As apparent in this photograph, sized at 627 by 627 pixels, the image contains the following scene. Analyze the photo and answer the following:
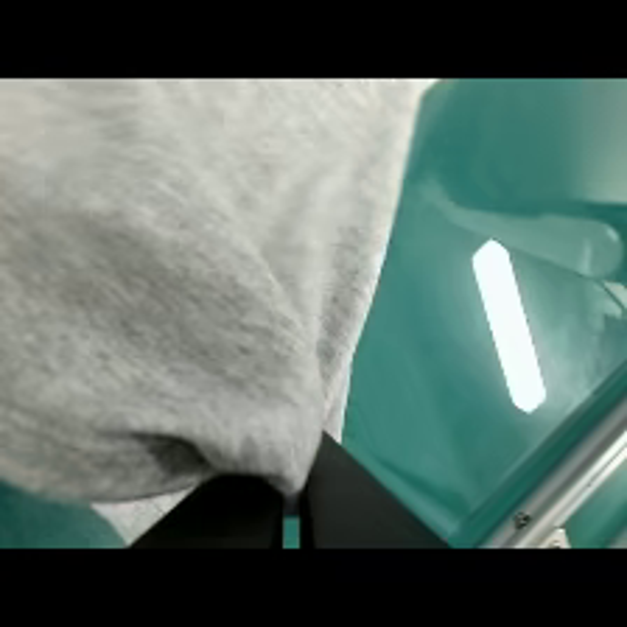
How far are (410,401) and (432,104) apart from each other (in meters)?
0.147

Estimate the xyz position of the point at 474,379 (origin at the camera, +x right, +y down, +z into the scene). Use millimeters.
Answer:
(100, 30, 368)

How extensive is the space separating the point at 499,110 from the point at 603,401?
0.762 feet

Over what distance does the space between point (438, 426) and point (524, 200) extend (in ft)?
0.420

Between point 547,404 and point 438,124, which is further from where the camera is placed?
point 547,404

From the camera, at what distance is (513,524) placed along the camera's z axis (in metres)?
0.436

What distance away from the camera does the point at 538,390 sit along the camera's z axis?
0.404 metres

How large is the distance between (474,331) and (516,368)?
0.162 feet

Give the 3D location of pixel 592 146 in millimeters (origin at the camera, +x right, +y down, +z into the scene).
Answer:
(155, -92, 347)

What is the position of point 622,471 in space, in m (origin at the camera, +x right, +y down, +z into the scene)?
(0.235, 0.105, 0.477)

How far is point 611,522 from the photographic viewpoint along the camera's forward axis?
0.498 m

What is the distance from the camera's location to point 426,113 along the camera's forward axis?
11.34 inches

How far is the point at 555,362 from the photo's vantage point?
0.402m

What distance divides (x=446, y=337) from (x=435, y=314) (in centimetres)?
1.7

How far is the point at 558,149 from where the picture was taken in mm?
335

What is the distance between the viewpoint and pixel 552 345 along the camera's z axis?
0.393 m

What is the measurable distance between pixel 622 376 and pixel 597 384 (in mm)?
26

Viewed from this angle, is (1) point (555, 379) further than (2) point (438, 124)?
Yes

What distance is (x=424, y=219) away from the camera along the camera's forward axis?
307 millimetres

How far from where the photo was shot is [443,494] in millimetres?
393
